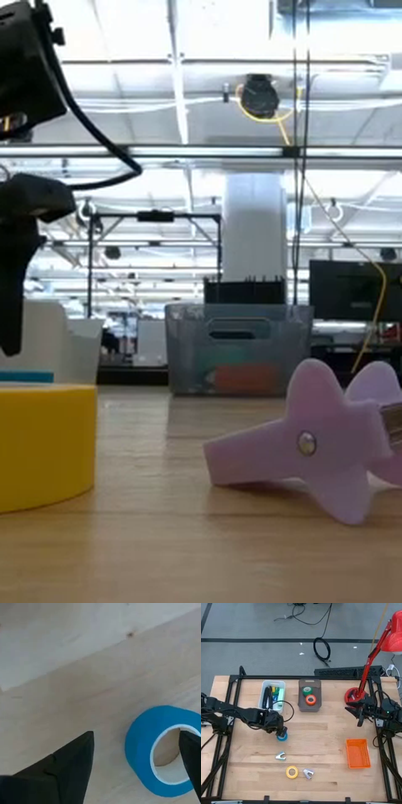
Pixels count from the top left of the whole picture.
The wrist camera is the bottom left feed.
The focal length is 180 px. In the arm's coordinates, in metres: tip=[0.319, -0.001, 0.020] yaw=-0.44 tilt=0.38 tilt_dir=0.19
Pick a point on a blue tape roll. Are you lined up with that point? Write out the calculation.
Blue tape roll: at (168, 751)
Going straight down, the gripper lands at: (122, 726)
Error right in the picture ≈ 0.039 m
Error up in the picture ≈ -0.024 m
Picture right, in the arm's axes = (cos(yaw), sin(yaw)) = (cos(-0.44), sin(-0.44)) = (0.905, -0.426)
Picture up, in the arm's axes = (-sin(yaw), cos(yaw)) = (0.426, 0.905)
Move = error right × picture right + error up × picture up = 0.039 × (0.905, -0.426) + (-0.024) × (0.426, 0.905) = (0.025, -0.038) m
New position = tip + move = (0.319, -0.001) + (0.025, -0.038) = (0.344, -0.039) m
Length of the move = √(0.025² + (-0.038)²) = 0.045 m
Lined up (within 0.02 m)? 0.045 ≥ 0.02, so no
